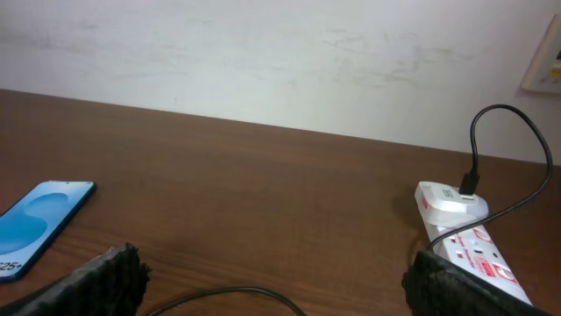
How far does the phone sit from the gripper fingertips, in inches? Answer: 14.4 in
